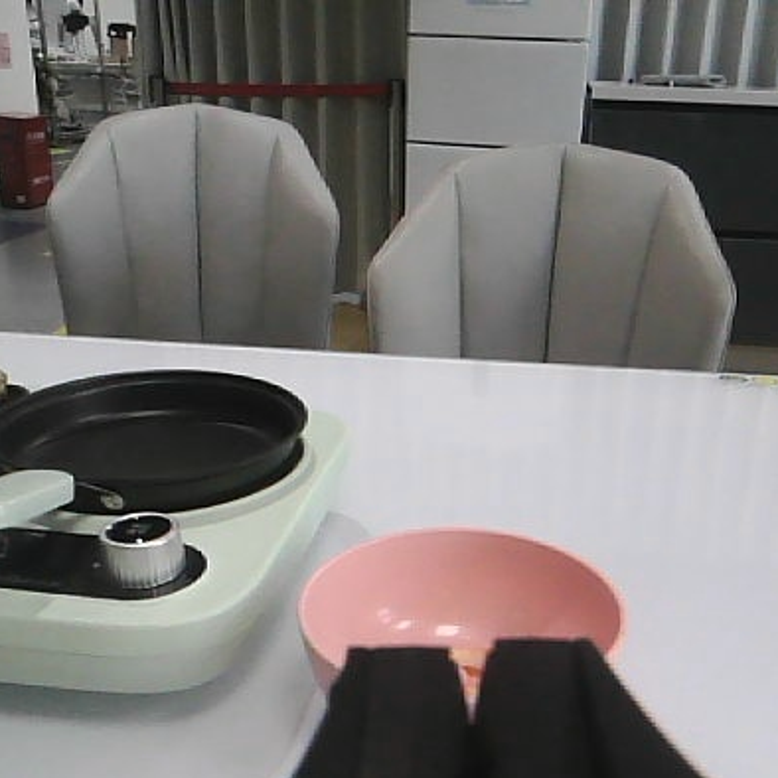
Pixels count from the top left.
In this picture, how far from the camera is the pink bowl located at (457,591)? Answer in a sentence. The pink bowl located at (457,591) has a depth from the camera of 43.9 cm.
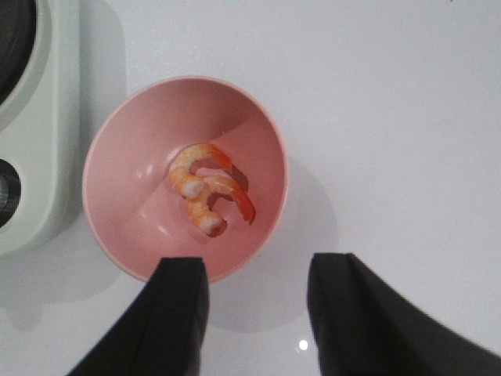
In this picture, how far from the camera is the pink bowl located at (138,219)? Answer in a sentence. The pink bowl located at (138,219) has a depth from the camera of 27.5 cm.
